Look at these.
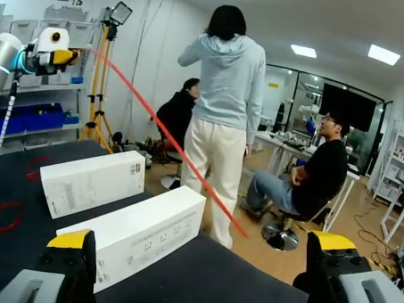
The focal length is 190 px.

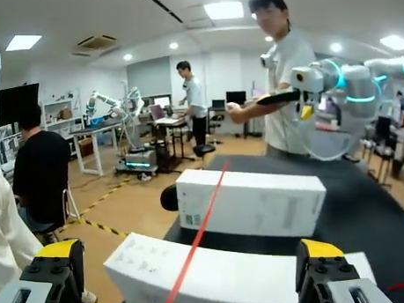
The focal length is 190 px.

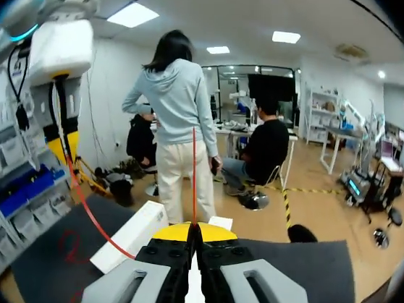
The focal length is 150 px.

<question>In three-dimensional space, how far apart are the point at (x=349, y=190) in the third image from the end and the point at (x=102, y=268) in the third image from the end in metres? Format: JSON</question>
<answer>{"value_m": 1.74}</answer>
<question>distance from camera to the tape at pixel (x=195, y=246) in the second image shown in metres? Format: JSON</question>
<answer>{"value_m": 0.17}</answer>
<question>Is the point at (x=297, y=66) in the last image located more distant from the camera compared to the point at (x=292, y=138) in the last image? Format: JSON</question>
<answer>{"value": true}</answer>
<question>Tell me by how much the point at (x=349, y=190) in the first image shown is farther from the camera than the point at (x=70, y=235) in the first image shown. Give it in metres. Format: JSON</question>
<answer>{"value_m": 1.15}</answer>
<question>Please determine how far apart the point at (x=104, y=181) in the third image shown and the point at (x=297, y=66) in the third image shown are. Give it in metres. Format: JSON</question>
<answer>{"value_m": 6.18}</answer>
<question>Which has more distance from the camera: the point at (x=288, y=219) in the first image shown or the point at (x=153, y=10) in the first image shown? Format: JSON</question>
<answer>{"value": "point at (x=153, y=10) in the first image shown"}</answer>
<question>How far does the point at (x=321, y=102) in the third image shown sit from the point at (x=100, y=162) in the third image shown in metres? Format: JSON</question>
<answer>{"value_m": 5.44}</answer>
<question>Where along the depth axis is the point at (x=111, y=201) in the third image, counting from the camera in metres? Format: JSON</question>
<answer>{"value_m": 0.59}</answer>
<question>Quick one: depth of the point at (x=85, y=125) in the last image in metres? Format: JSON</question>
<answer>{"value_m": 1.91}</answer>
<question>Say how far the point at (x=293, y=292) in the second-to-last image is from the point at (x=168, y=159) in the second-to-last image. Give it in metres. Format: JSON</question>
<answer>{"value_m": 2.77}</answer>
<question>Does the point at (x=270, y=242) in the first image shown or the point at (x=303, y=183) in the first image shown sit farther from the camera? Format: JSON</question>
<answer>{"value": "point at (x=270, y=242) in the first image shown"}</answer>
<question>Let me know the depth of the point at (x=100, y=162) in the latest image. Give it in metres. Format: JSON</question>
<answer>{"value_m": 2.25}</answer>
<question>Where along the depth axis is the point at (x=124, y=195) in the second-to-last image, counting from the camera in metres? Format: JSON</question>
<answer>{"value_m": 2.07}</answer>
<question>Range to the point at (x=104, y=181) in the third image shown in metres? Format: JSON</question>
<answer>{"value_m": 1.76}</answer>
